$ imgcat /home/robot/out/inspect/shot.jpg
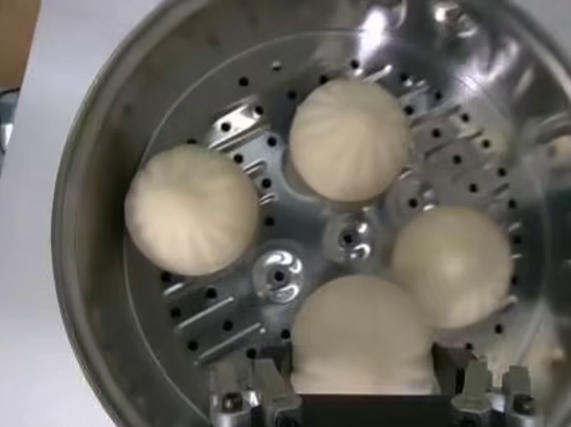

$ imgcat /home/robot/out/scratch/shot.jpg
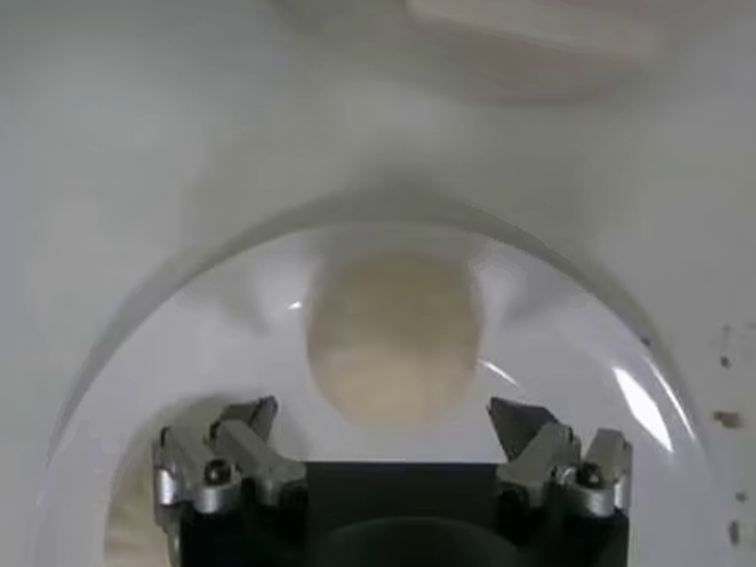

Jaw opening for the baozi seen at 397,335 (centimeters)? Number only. 8.1
